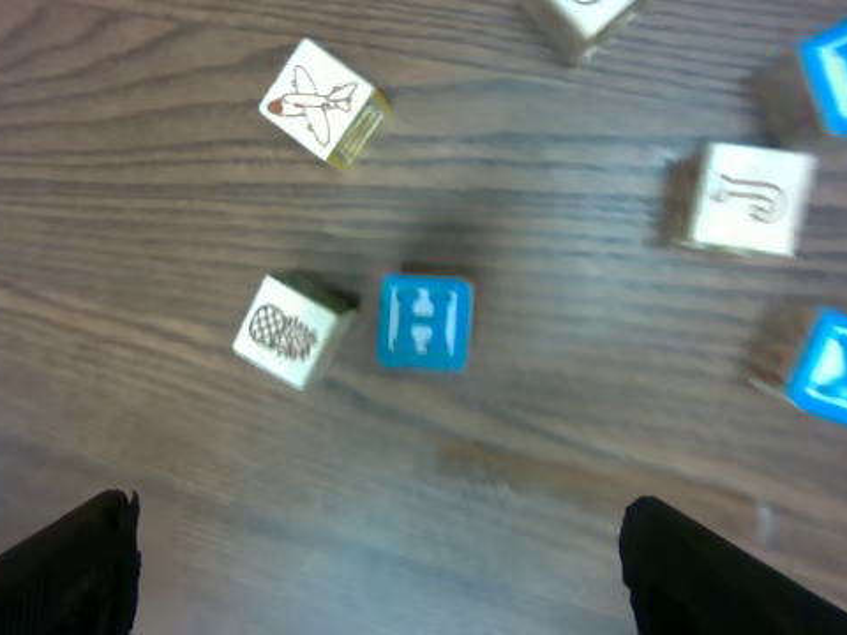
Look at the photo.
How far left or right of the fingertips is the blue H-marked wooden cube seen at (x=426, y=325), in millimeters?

right: 10 millimeters

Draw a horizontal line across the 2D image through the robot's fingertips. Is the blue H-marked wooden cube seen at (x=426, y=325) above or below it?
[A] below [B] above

B

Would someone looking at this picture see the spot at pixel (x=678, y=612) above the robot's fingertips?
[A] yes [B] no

B

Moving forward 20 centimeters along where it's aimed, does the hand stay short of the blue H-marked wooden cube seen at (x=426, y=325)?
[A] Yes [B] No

B

